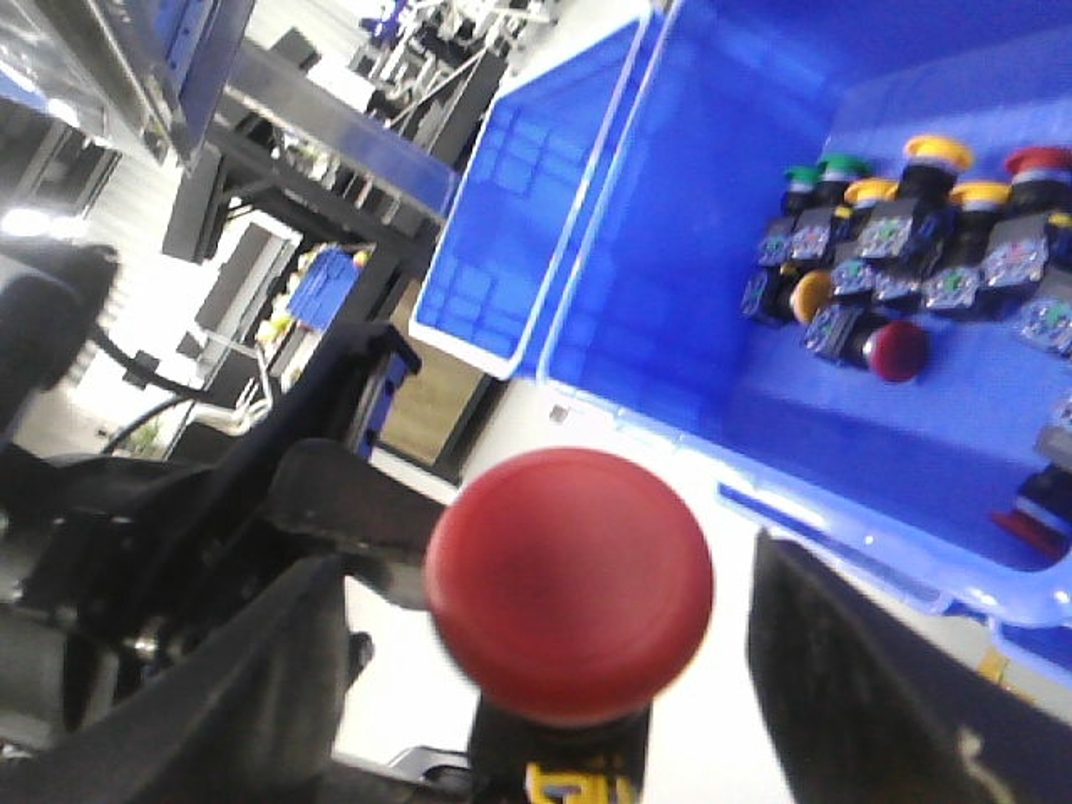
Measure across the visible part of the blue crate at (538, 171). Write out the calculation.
Real size ~ 31.6 cm
Edge pixels: (468, 358), (581, 53)
Apparent size = sqrt((581 - 468)**2 + (358 - 53)**2) = 325 px
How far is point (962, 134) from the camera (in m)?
0.526
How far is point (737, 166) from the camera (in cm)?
63.4
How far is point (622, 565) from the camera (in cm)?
10.0
